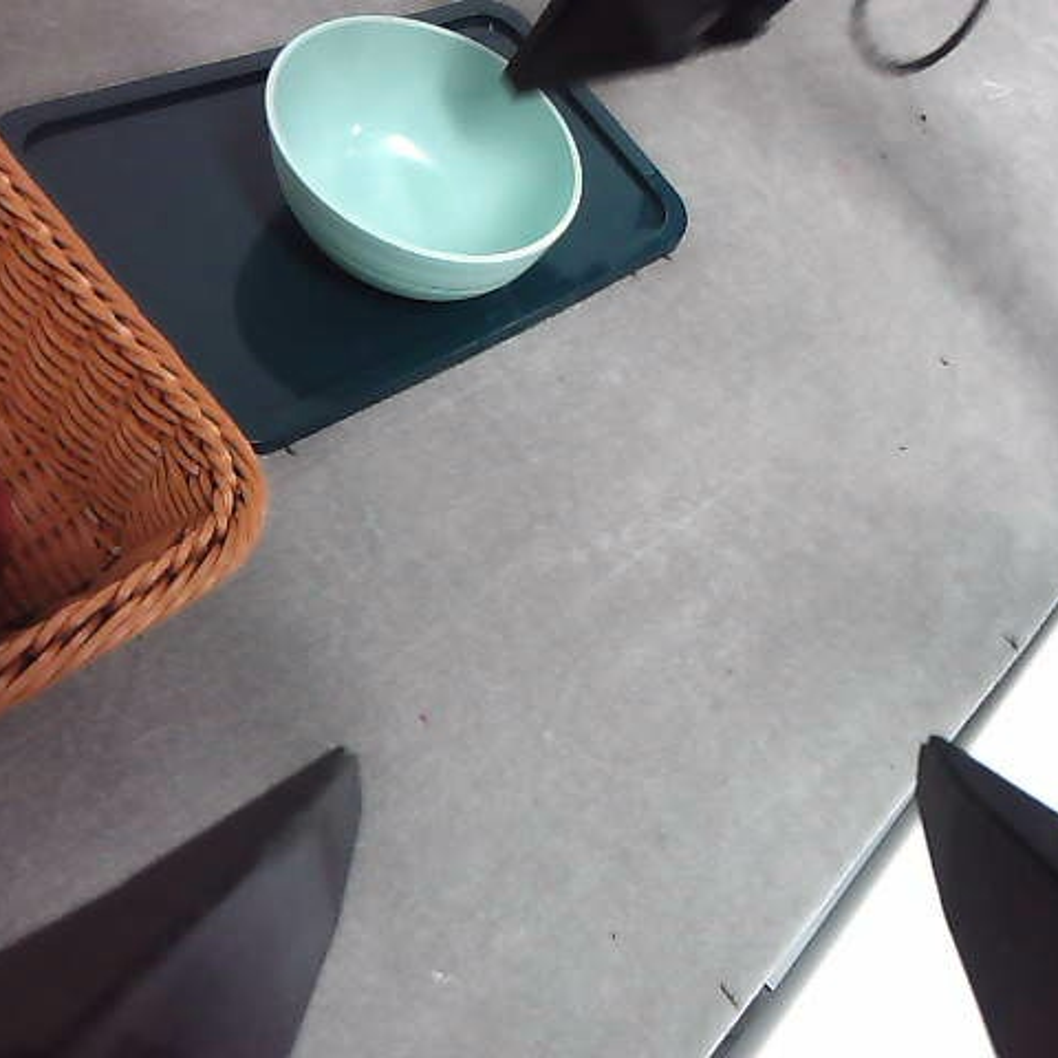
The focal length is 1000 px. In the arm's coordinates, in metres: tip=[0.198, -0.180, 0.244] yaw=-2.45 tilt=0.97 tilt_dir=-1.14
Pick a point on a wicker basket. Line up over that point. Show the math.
Wicker basket: pixel (133, 474)
Spot straight below the gripper: (388, 1006)
Error right in the image ≈ -0.100 m
Error up in the image ≈ 0.139 m
Image right, in the arm's axes = (cos(yaw), sin(yaw)) = (cos(-2.45), sin(-2.45)) = (-0.770, -0.638)
Image up, in the arm's axes = (-sin(yaw), cos(yaw)) = (0.638, -0.770)
Move = error right · image right + error up · image up = -0.100 · (-0.770, -0.638) + 0.139 · (0.638, -0.770) = (0.166, -0.043) m
Target = tip + move = (0.198, -0.180) + (0.166, -0.043) = (0.364, -0.223) m
Distance to move = √(0.166² + (-0.043)²) = 0.171 m
Already lined up (within 0.02 m)? 0.171 ≥ 0.02, so no
